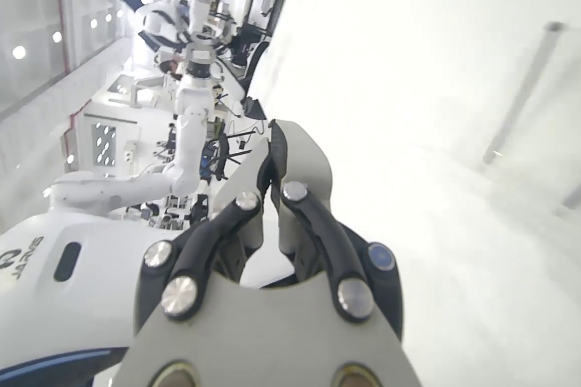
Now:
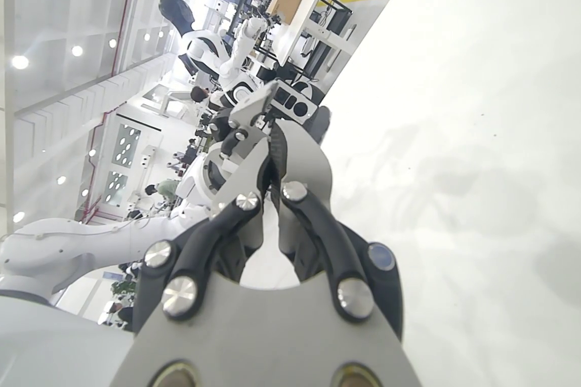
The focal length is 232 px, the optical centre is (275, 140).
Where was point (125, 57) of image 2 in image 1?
[76, 50]
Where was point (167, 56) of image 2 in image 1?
[122, 41]
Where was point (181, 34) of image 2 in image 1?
[134, 10]
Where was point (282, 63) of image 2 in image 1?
[240, 25]
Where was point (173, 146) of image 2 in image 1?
[154, 136]
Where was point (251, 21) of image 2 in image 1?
out of view
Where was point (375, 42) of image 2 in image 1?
out of view
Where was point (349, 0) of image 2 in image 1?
out of view
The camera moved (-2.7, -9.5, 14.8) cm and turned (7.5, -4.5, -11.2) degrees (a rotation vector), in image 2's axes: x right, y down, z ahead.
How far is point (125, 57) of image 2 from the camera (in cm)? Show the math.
Match in image 1: (76, 50)
Lens distortion: too large to triangulate
Estimated depth ≈ 511.9 cm
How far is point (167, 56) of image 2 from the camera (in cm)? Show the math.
Match in image 1: (122, 41)
Lens distortion: small
Corrected for the turn = (122, 41) rotated by (-7.5, 4.5, 11.2) degrees = (171, 55)
Parallax in x = 171 − 167 = 4 px, too small to triangulate
Estimated depth ≈ 574.6 cm
